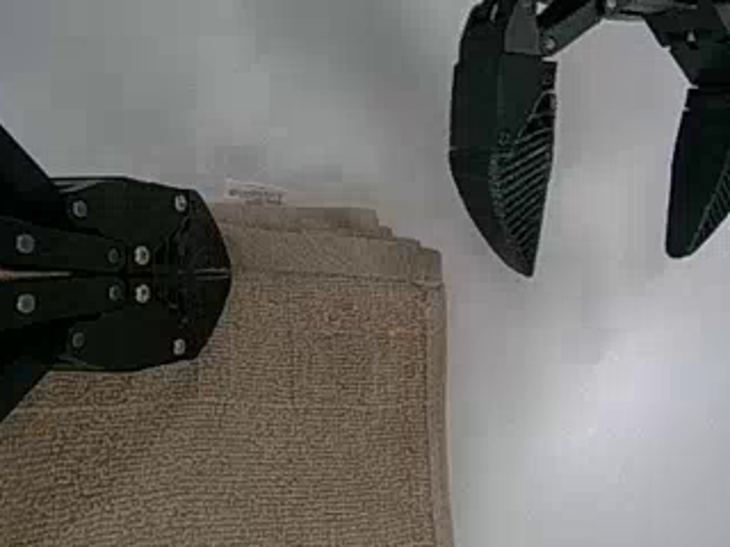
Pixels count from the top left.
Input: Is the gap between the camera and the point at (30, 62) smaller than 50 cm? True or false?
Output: true
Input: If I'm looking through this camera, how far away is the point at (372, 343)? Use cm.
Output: around 23.0 cm
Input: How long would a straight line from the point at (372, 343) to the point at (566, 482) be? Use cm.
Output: around 14.0 cm
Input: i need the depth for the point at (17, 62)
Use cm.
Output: around 20.8 cm
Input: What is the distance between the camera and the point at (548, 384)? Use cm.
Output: around 27.1 cm
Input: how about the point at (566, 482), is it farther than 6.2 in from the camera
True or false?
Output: true
